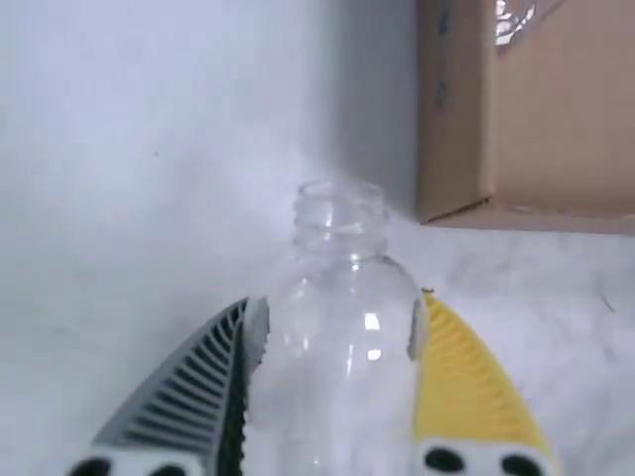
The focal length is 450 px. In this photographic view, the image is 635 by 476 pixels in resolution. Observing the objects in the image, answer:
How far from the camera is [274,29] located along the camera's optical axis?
0.180 m

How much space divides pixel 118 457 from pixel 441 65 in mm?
144

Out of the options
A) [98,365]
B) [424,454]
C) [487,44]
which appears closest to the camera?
[424,454]

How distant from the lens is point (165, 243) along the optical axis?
6.36 inches

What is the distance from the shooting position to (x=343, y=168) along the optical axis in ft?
0.572

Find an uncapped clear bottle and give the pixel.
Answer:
(339, 213)

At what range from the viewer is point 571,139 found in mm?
186

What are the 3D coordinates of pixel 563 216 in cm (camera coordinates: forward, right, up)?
(13.2, 7.2, 0.6)

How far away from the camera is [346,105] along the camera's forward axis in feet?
0.586

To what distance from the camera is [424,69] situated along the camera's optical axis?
0.173 metres

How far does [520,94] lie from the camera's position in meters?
0.187

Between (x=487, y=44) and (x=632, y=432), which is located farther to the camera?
(x=632, y=432)

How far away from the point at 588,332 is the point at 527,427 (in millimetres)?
113

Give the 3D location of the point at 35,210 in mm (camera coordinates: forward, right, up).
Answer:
(158, -100, 10)

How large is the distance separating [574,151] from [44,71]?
21.0 cm

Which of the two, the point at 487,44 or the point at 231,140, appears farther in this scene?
the point at 231,140

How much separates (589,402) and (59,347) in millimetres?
193

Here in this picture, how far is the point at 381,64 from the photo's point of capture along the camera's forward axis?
18.3 centimetres
